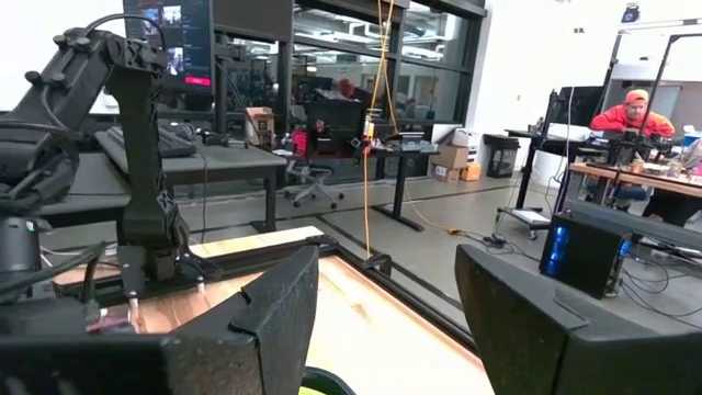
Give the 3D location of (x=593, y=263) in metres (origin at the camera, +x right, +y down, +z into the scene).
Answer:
(1.812, 0.512, 2.710)

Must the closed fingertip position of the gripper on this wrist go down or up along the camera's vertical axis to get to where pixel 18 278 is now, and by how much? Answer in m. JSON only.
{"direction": "down", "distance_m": 0.048}

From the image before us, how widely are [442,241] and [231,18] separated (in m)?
2.965

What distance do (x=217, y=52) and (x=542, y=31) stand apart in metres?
5.396

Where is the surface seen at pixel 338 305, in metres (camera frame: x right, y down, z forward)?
(-0.036, 0.201, 0.658)

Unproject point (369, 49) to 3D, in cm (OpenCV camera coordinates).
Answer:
(14.8, -198.1, 476.9)

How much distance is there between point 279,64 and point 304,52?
2.561 feet

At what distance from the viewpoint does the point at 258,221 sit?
3267mm

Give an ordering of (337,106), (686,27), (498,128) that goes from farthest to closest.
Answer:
(498,128) → (686,27) → (337,106)

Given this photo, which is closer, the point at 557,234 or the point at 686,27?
the point at 557,234

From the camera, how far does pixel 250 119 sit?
289.0 centimetres

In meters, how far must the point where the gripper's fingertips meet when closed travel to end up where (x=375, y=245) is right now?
3.114

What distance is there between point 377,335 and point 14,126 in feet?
1.720

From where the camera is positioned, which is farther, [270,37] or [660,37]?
[660,37]

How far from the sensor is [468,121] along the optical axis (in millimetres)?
5939

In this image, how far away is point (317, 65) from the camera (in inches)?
175.60

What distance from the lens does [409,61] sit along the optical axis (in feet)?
17.235

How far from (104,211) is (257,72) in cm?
303.0

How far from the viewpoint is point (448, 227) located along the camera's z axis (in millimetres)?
3801

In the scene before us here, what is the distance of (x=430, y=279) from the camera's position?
268.5cm

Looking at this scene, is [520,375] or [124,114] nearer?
[520,375]

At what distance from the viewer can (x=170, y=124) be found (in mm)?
1285

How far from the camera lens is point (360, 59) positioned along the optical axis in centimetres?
474.0

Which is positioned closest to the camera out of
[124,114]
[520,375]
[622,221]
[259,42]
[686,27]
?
[520,375]

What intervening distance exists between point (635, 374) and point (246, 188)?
3.914 metres

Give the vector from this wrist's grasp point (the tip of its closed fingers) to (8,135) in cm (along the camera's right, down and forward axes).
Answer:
(-32.2, -7.3, 20.4)

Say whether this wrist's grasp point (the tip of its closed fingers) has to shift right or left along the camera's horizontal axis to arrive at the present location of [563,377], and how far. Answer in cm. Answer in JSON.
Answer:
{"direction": "right", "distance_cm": 2.4}
